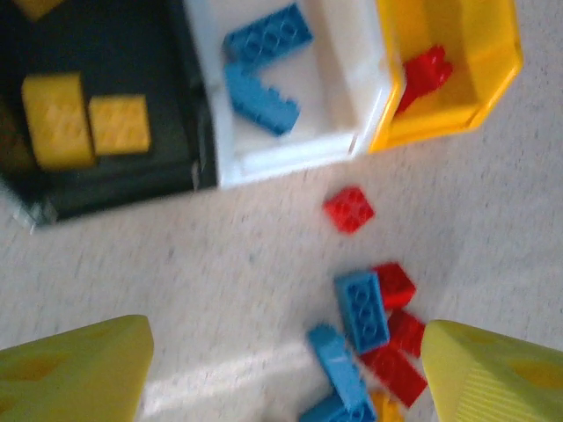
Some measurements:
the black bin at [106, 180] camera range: 21 cm
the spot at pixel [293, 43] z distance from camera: 26 cm
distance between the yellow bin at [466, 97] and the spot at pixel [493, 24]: 6 cm
